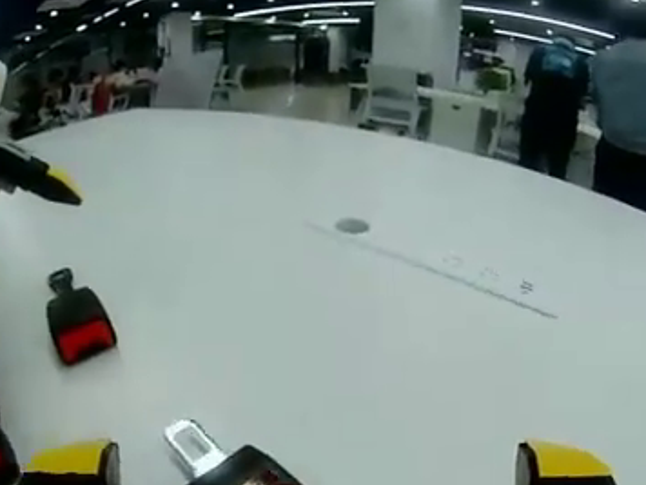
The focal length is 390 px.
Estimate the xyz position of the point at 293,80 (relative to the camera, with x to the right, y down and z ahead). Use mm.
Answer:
(-441, -2546, 5641)

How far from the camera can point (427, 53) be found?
14.183 feet

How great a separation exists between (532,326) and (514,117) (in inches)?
108.86

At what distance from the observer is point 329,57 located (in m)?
5.36

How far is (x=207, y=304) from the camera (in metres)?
0.34

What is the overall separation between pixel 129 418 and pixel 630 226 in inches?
39.05

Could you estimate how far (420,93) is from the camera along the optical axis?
283.1 centimetres

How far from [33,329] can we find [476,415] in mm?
385

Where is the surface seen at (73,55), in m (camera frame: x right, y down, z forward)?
(-3.608, -2.907, 4.316)

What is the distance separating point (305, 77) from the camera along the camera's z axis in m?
5.56

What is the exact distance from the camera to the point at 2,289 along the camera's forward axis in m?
0.33

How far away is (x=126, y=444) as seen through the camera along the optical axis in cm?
19.3

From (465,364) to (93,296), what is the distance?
0.31 metres

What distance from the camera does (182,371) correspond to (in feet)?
0.85

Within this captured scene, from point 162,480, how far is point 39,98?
5429 millimetres

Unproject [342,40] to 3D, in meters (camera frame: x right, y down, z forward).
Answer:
(0.316, -3.070, 5.259)

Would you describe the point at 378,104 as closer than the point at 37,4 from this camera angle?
Yes

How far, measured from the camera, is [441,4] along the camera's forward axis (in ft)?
13.35

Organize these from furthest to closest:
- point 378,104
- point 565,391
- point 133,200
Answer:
point 378,104 > point 133,200 > point 565,391

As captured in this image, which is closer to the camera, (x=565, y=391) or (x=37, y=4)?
(x=565, y=391)

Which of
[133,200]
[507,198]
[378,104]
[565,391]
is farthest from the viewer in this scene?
[378,104]

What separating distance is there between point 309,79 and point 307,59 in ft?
1.06
